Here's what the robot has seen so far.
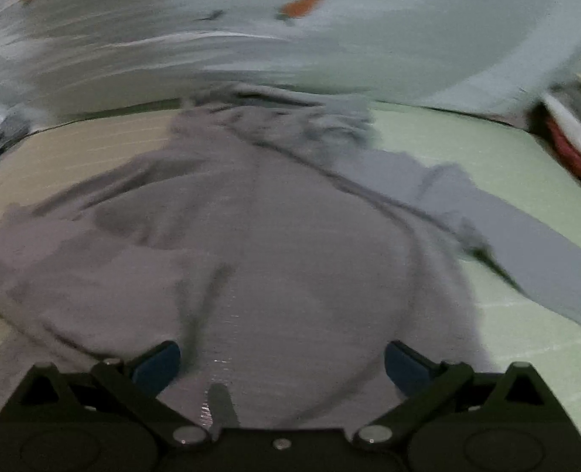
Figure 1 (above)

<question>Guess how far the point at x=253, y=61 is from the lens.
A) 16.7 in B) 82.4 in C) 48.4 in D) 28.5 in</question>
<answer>A</answer>
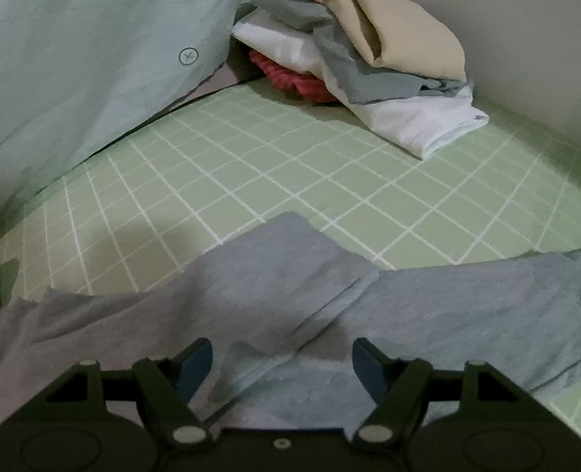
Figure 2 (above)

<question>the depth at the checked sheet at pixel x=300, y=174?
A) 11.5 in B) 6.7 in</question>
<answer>A</answer>
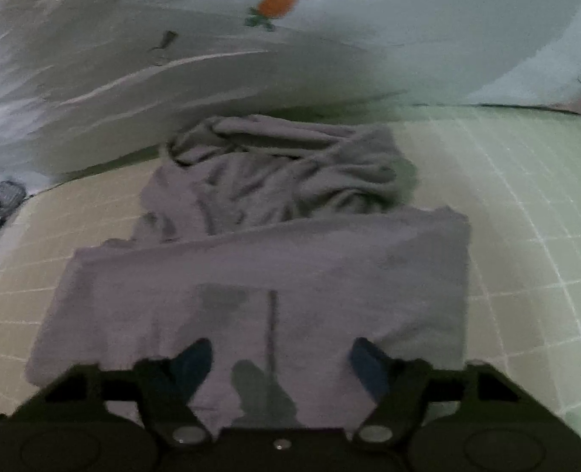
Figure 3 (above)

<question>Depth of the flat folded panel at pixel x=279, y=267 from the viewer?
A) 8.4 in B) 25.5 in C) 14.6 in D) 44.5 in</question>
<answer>A</answer>
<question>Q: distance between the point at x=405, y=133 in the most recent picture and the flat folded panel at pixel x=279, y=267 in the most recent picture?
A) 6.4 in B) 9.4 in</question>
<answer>B</answer>
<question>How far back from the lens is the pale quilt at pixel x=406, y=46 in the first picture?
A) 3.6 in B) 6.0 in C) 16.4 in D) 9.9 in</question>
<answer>C</answer>
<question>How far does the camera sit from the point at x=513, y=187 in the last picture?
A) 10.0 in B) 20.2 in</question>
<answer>A</answer>
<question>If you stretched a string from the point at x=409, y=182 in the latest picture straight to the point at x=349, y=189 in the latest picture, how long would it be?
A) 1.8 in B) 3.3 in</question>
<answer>B</answer>
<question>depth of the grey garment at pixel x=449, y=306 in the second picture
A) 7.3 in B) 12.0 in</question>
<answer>A</answer>
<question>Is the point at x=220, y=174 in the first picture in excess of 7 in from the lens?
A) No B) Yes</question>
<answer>B</answer>
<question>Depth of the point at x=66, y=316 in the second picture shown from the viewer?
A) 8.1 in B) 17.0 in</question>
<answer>A</answer>
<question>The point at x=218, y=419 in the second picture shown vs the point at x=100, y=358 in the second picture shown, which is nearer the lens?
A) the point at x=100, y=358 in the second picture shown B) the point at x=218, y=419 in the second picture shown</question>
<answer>B</answer>
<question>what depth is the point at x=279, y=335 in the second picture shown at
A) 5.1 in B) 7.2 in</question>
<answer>B</answer>
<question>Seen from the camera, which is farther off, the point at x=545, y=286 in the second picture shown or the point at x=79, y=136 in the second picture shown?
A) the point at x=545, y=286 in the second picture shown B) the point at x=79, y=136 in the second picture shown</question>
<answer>B</answer>
